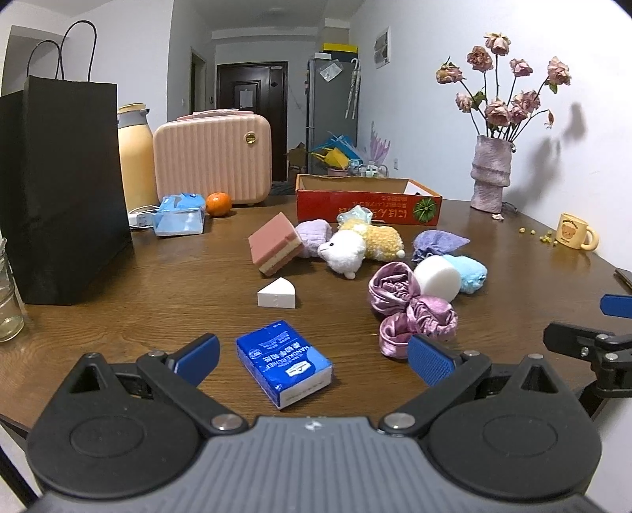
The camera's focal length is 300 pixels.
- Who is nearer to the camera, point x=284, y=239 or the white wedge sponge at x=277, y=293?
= white wedge sponge at x=277, y=293
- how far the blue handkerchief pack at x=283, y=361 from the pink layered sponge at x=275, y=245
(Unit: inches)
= 8
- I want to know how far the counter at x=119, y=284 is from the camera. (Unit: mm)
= 373
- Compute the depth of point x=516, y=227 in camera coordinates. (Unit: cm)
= 69
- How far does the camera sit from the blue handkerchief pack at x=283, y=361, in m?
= 0.23
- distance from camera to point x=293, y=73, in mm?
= 4143
